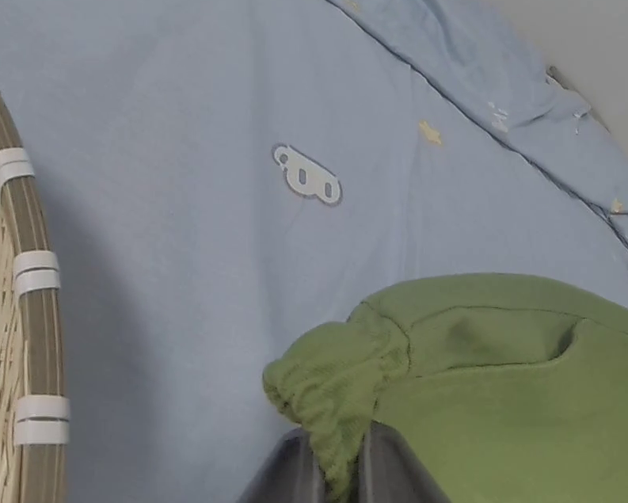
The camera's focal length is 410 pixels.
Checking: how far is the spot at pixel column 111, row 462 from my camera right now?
130 millimeters
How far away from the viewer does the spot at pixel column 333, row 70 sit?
340 millimeters
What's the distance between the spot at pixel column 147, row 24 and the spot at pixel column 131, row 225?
153 millimeters
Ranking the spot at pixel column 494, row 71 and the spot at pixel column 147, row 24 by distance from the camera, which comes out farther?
the spot at pixel column 494, row 71
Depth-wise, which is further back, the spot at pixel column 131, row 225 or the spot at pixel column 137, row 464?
the spot at pixel column 131, row 225
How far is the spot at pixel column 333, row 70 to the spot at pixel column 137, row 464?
324 millimeters
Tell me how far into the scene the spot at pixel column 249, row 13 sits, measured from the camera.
308 millimeters
